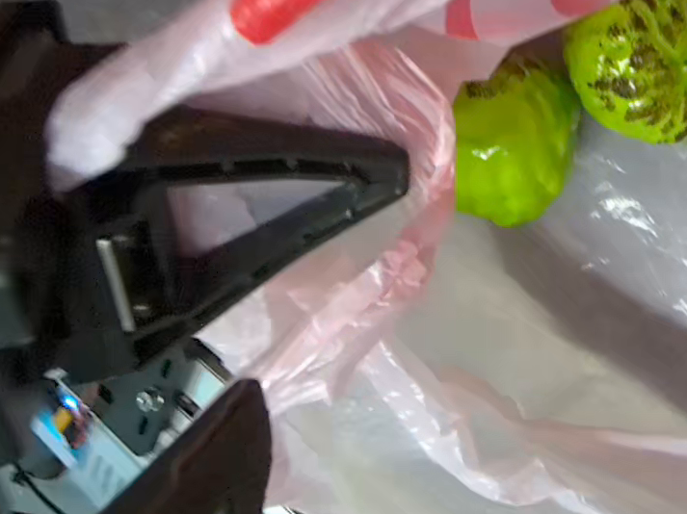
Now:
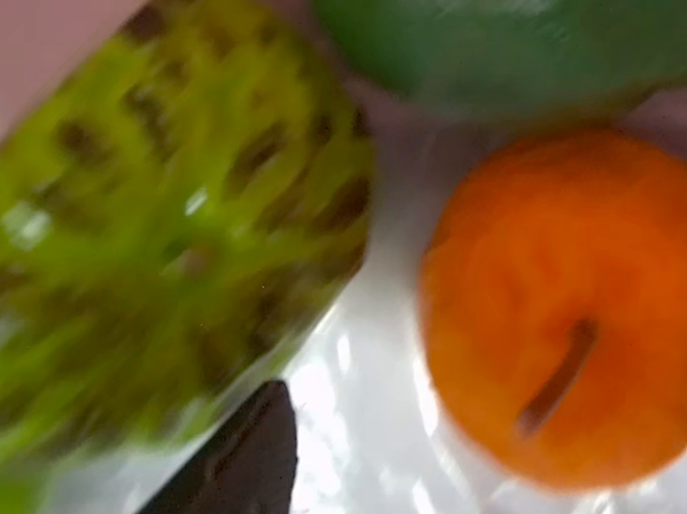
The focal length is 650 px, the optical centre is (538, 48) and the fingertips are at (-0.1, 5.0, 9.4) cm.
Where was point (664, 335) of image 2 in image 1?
out of view
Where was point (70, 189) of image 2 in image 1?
[670, 27]
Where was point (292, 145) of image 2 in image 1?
out of view
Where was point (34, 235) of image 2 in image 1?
[659, 38]
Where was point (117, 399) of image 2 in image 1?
[662, 103]
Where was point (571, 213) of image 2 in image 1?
out of view
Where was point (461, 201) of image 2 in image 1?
out of view
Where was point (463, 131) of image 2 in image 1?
out of view
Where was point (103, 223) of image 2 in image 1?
[675, 42]
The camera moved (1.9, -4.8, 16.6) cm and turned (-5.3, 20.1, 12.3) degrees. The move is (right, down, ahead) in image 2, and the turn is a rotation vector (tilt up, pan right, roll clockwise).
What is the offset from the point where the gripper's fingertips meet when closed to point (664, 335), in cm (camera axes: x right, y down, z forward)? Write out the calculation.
Same point in image 1: out of view, so can't triangulate
Depth ≈ 10.6 cm
Right of the camera ≈ 2.1 cm
Down from the camera ≈ 4.4 cm
From the fingertips = (right, down, depth) - fingertips = (2.1, 4.4, 10.6) - (-0.1, 5.0, 9.4) = (2.2, -0.6, 1.2) cm
Would closing now pinch that exact spot? maybe
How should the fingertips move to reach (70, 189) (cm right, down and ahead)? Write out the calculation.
Same point in image 1: (670, 27)
Lens distortion: small
Without the rotation = (670, 27) rotated by (5.3, -20.1, -12.3) degrees = (427, -36)
Disparity in x = 427 - 70 = 357 px
Pixels from centre = 427 - 538 = -111 px
Depth = (focal length * move right - pixels from centre * move ahead) / disparity = (650 * 1.9 - (-111) * 16.6) / 357 = (1235 - (-1842.6)) / 357 = 3077.6 / 357 = 8.6 cm
Right of the camera = (x - centre x) * depth / focal length = (70 - 538) * 8.6 / 650 = -6.2 cm
Down from the camera = (y - centre y) * depth / focal length = (189 - 48) * 8.6 / 650 = 1.9 cm
From the fingertips = (right, down, depth) - fingertips = (-6.2, 1.9, 8.6) - (-0.1, 5.0, 9.4) = (-6.1, -3.1, -0.8) cm
Would closing now pinch that exact spot? no
